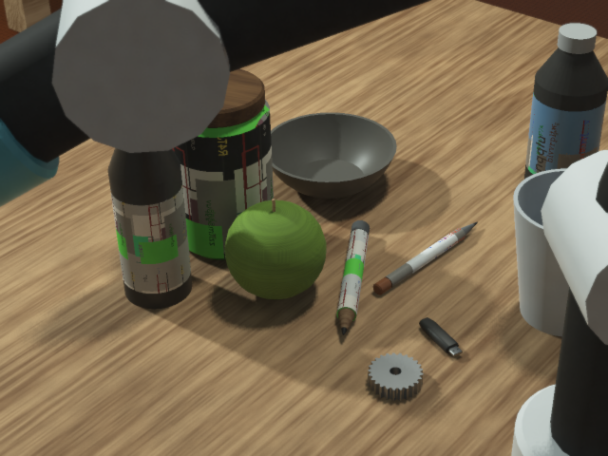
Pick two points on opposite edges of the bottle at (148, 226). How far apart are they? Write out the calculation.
True size: about 5.1 cm
Opposite edges: (116, 230), (186, 223)
Size in the image = sqrt((186 - 116)^2 + (230 - 223)^2) = 70 px
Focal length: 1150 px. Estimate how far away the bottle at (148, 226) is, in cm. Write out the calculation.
Distance from the camera = focal length * true size / size in the image = 1150 * 5.1 / 70 = 83.8 cm
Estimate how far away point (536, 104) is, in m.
0.958
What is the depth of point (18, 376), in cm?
81.4
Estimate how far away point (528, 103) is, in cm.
112.3
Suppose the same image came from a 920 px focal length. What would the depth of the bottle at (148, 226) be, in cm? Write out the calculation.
Distance from the camera = focal length * true size / size in the image = 920 * 5.1 / 70 = 67.0 cm
